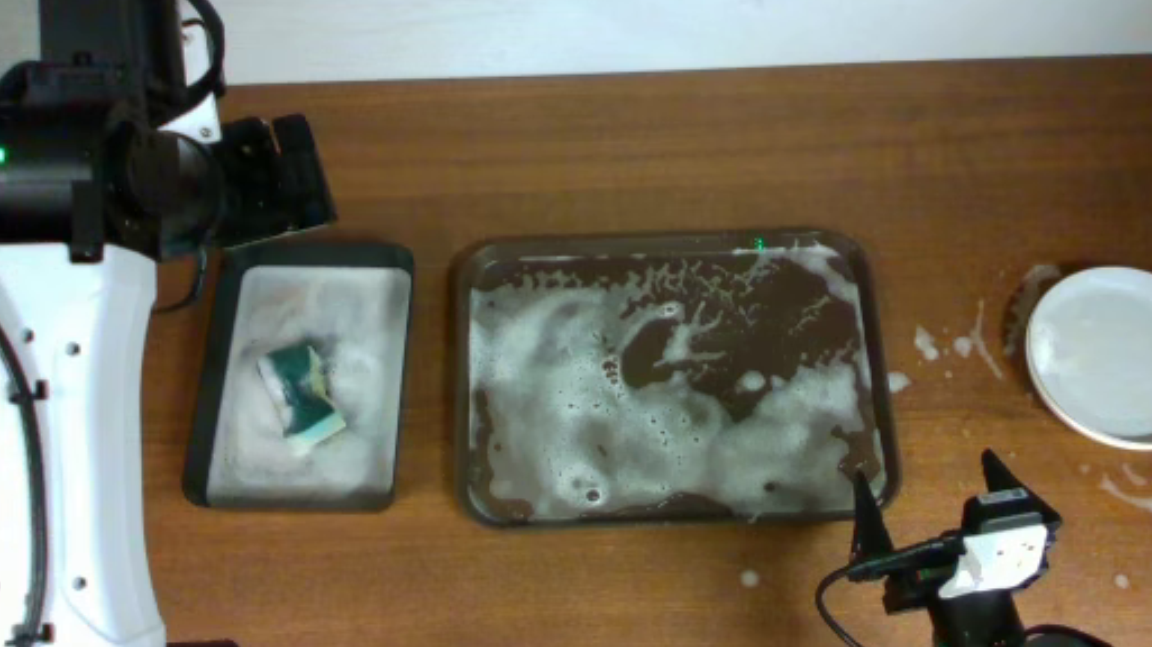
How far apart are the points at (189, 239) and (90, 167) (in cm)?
15.2
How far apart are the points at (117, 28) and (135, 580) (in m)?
0.249
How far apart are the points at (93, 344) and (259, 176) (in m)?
0.207
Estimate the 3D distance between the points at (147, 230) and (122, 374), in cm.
6.6
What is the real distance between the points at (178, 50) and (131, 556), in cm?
24.9
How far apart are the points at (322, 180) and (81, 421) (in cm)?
24.9
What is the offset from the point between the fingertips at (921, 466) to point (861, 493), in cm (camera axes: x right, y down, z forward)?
-5.1, 1.8, -2.0
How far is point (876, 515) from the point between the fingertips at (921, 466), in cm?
6.9
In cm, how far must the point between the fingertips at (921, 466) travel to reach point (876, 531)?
8.2
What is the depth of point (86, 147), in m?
0.414
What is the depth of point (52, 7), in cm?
46.4
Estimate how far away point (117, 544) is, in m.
0.428
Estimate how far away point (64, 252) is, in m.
0.412
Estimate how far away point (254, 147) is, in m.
0.593
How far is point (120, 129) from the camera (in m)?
0.429
